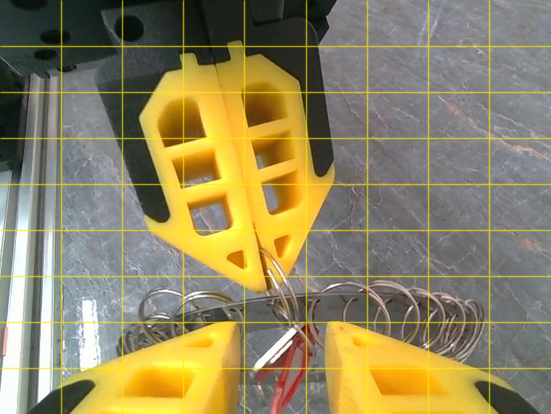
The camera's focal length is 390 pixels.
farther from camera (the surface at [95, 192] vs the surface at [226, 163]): the surface at [95, 192]
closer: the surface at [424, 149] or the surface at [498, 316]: the surface at [498, 316]
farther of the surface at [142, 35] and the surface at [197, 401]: the surface at [142, 35]
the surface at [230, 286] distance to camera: 28.7 cm
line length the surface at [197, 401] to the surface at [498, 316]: 28.1 cm
